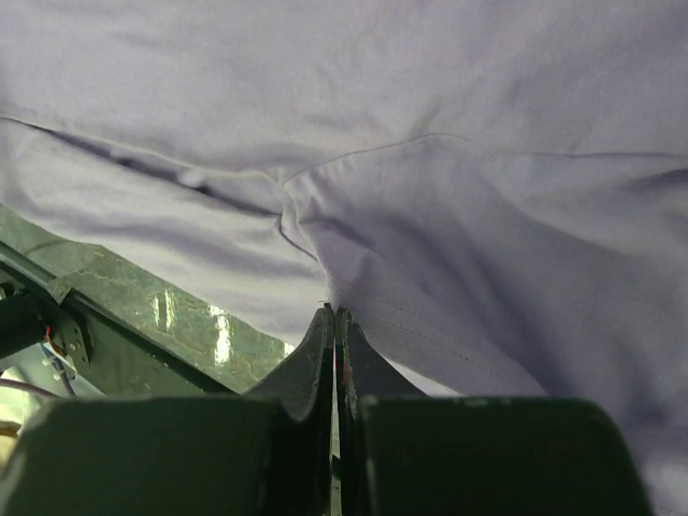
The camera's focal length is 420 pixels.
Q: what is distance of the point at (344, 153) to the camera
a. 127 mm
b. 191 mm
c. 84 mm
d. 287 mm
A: b. 191 mm
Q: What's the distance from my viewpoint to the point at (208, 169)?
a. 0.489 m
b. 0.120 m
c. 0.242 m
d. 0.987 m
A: c. 0.242 m
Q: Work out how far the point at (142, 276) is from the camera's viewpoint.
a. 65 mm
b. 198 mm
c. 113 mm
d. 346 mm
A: d. 346 mm
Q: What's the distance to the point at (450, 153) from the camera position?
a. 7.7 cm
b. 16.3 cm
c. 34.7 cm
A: b. 16.3 cm
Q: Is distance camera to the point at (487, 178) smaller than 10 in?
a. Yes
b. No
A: a. Yes
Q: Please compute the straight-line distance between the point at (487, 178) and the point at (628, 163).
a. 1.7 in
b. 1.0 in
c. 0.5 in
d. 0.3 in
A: a. 1.7 in
